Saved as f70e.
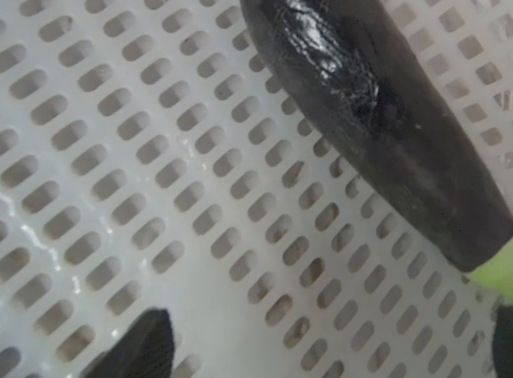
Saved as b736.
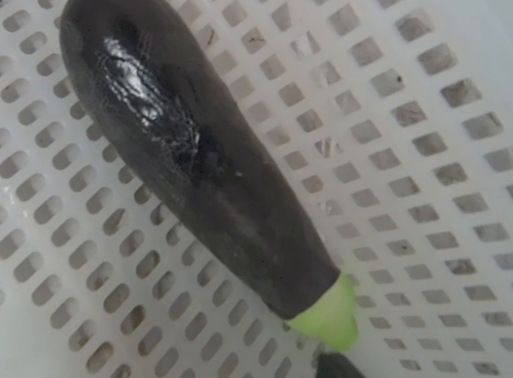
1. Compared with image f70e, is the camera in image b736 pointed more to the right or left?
Right.
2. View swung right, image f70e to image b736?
Yes.
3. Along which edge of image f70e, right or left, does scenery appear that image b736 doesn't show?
Left.
